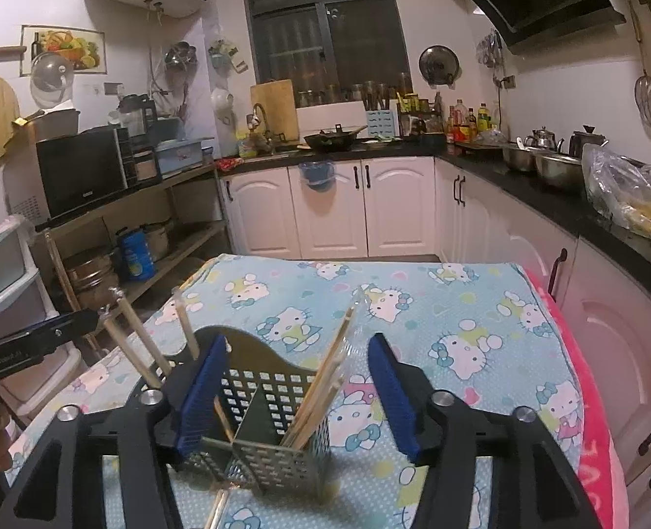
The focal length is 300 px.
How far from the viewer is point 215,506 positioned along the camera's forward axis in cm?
21.5

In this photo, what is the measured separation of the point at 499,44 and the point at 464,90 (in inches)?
19.83

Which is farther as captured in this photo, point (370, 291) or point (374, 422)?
point (370, 291)

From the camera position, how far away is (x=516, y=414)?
0.069 m

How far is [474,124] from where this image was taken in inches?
62.60

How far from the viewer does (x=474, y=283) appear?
1.823 ft

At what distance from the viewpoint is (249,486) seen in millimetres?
241

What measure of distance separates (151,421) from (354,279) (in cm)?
57.1

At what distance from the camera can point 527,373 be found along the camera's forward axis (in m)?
0.327

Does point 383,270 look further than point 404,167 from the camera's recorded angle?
No

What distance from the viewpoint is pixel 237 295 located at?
615 millimetres

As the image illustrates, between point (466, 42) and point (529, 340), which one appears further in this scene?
point (466, 42)

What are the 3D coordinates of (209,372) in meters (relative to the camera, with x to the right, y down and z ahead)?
(-0.040, 0.038, 0.095)

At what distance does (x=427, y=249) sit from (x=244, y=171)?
1191mm

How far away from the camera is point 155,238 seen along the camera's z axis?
46.97 inches

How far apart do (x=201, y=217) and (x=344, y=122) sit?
119.4 cm

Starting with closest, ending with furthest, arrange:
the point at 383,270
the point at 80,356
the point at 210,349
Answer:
the point at 210,349
the point at 383,270
the point at 80,356

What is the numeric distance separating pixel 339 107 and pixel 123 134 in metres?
1.504

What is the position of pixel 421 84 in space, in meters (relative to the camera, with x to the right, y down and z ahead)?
(0.709, -1.269, 1.787)

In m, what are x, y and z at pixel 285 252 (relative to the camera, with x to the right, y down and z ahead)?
(-0.249, -0.077, 1.872)

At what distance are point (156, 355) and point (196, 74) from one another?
2.084m

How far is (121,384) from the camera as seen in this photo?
0.371m

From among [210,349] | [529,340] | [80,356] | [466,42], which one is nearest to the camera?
[210,349]
